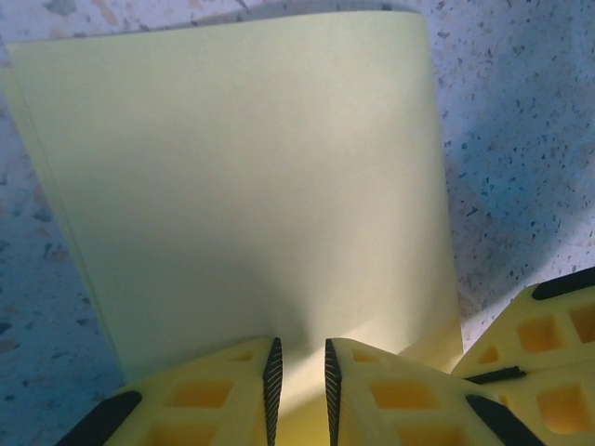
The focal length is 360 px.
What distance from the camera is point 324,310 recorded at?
0.099 metres

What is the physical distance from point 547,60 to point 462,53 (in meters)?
0.044

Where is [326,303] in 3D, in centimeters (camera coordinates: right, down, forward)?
(0.8, 2.2, 9.9)

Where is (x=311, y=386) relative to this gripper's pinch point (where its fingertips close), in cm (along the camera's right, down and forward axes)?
(0.3, 1.2, 0.9)

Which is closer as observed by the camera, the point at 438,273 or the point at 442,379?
the point at 442,379

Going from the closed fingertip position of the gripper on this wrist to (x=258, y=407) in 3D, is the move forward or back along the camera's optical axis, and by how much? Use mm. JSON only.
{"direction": "back", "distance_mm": 30}

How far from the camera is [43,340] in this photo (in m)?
0.069

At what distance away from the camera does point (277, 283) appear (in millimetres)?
91

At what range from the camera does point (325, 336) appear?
10.1cm

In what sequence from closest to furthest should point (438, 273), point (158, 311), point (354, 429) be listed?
point (354, 429) < point (158, 311) < point (438, 273)

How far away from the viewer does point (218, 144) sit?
0.078 m

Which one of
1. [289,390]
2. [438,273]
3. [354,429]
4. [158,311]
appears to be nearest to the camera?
[354,429]

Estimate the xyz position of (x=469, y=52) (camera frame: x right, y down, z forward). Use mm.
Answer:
(51, -51, 107)

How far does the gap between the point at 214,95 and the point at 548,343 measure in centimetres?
10.8

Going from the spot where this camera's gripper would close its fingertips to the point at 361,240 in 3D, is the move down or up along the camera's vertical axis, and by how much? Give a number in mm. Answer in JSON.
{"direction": "up", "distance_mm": 29}

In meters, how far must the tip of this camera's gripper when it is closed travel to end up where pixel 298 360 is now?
0.006

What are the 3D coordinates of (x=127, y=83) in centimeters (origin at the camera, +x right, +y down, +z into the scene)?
(-3.2, -2.6, 6.8)

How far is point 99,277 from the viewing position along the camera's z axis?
72mm

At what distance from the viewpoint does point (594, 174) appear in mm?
155

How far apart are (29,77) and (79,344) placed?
1.99 inches

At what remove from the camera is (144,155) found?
7.1 centimetres

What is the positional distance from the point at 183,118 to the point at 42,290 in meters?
0.043

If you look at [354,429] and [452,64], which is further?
[452,64]

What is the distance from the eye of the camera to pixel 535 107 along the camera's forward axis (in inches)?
5.01

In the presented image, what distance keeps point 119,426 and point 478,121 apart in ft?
0.399

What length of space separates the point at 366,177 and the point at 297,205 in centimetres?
2.2

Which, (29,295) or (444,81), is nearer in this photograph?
(29,295)
